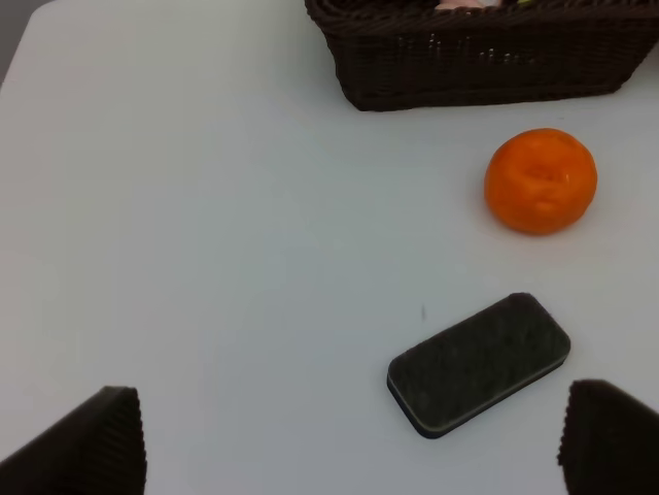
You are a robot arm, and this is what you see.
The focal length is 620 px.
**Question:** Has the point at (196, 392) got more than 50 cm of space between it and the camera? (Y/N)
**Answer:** N

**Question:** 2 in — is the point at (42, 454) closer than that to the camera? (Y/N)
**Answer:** N

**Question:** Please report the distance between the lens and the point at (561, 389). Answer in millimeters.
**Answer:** 114 mm

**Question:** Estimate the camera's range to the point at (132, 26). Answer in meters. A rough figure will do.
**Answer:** 0.59 m

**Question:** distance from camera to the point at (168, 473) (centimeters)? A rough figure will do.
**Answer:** 36 cm

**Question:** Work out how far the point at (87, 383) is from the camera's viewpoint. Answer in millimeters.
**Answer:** 390 mm

